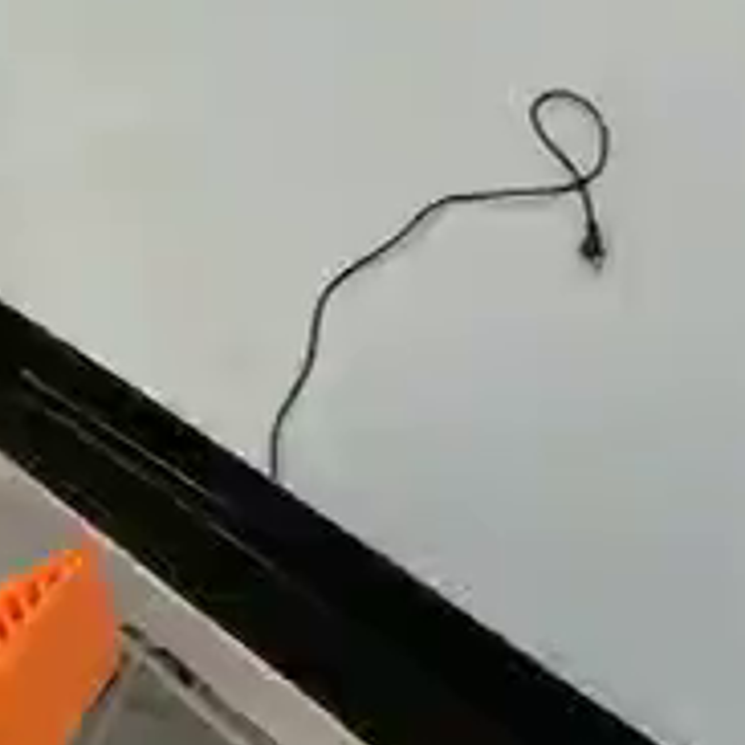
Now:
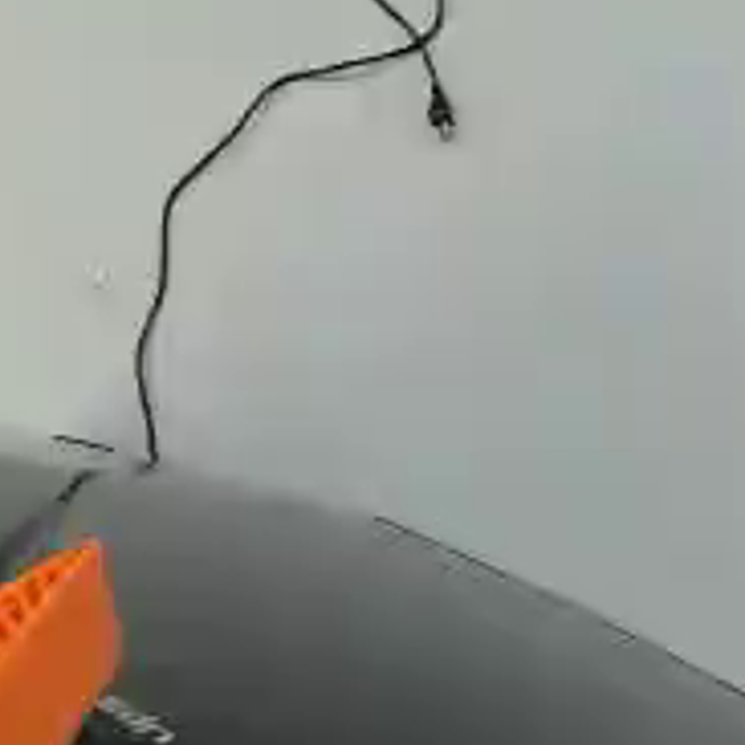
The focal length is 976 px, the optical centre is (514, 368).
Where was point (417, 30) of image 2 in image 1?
[579, 172]
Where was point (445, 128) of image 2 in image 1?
[595, 260]
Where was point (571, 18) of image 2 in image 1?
[723, 180]
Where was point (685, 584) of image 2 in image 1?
out of view
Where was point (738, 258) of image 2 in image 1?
out of view
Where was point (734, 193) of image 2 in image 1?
out of view
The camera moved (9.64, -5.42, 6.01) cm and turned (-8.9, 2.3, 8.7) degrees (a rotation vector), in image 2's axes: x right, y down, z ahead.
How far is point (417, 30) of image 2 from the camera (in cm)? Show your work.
Same point in image 1: (579, 172)
Lens distortion: small
Without the rotation = (579, 172) rotated by (8.9, -2.3, -8.7) degrees = (498, 4)
Disparity in x = 498 − 417 = 81 px
Pixels from centre = 498 − 514 = -16 px
Depth = (focal length × move right − pixels from centre × move ahead) ÷ disparity = (976 × 9.64 − (-16) × 6.01) ÷ 81 = (9408.64 − (-96.16)) ÷ 81 = 9504.8 ÷ 81 = 117.3 cm
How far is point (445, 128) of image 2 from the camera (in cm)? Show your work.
Same point in image 1: (595, 260)
Lens distortion: small
Without the rotation = (595, 260) rotated by (8.9, -2.3, -8.7) degrees = (528, 95)
Disparity in x = 528 − 445 = 83 px
Pixels from centre = 528 − 514 = 14 px
Depth = (focal length × move right − pixels from centre × move ahead) ÷ disparity = (976 × 9.64 − 14 × 6.01) ÷ 83 = (9408.64 − 84.14) ÷ 83 = 9324.5 ÷ 83 = 112.3 cm
